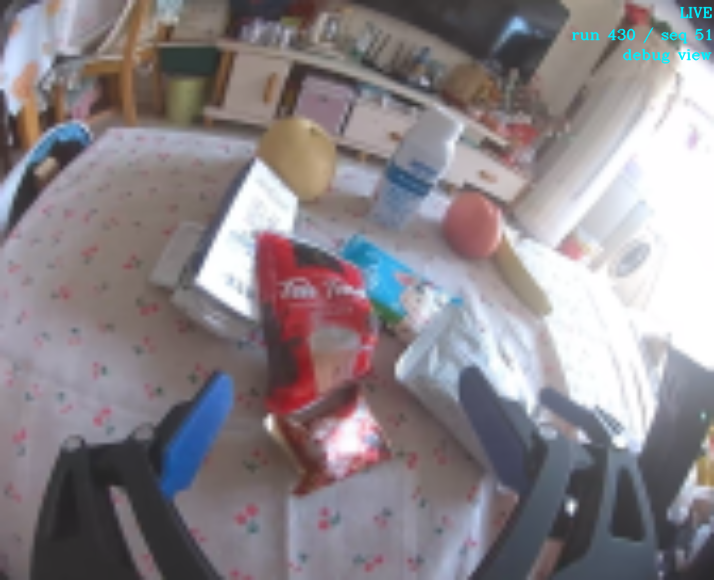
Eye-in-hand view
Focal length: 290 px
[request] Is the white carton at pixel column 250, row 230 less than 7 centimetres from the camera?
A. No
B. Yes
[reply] A. No
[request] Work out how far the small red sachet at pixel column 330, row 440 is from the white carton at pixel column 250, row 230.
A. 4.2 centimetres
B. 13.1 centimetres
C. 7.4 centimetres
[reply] B. 13.1 centimetres
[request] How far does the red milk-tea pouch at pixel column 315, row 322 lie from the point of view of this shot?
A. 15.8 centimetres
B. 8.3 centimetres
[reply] A. 15.8 centimetres
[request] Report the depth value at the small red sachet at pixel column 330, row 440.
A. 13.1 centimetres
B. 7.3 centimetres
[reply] A. 13.1 centimetres
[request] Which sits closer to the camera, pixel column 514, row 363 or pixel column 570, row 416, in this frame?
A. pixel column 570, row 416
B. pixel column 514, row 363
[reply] A. pixel column 570, row 416
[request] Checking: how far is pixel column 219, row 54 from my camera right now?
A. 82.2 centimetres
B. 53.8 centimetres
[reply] A. 82.2 centimetres
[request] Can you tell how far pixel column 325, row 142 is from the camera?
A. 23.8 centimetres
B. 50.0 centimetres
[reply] A. 23.8 centimetres
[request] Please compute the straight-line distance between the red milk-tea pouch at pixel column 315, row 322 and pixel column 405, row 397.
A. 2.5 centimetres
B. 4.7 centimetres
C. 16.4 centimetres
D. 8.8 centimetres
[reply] D. 8.8 centimetres
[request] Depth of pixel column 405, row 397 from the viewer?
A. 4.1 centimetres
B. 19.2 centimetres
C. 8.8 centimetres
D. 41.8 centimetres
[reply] B. 19.2 centimetres
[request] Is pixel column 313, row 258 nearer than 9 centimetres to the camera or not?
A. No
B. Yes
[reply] A. No
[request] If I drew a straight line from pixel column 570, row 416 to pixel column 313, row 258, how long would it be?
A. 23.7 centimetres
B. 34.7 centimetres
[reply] A. 23.7 centimetres
